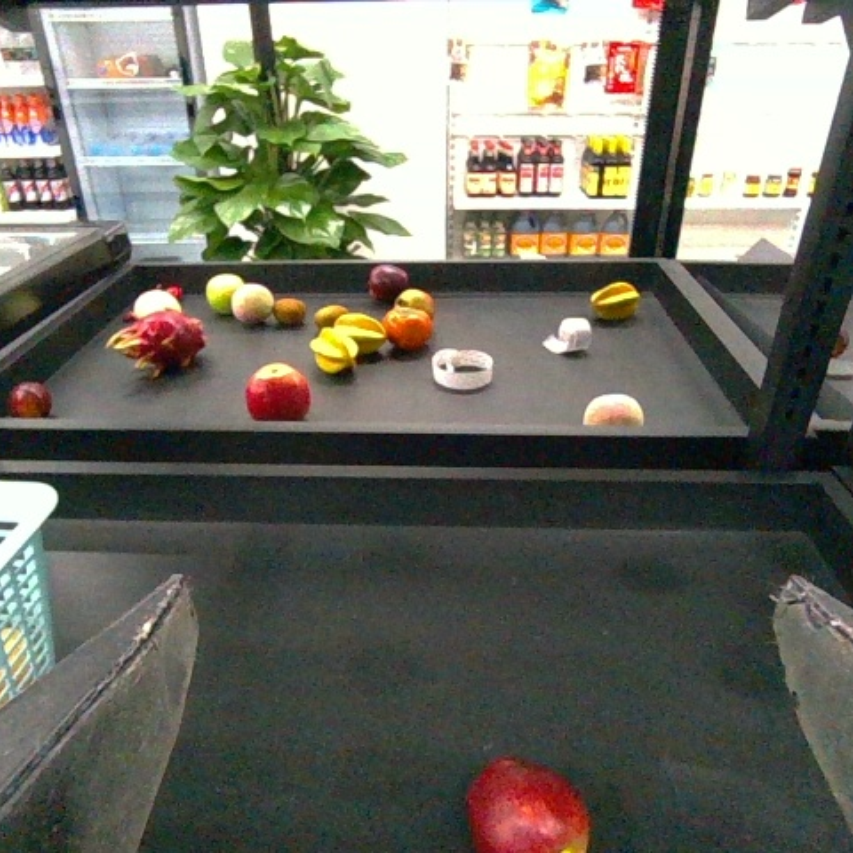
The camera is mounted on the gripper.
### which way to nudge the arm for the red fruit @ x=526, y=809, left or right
Right

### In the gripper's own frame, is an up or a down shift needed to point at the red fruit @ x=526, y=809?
Down

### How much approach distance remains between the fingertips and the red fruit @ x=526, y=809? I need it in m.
About 0.21 m

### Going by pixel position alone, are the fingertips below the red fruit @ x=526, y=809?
No

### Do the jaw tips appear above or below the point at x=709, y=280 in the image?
Below

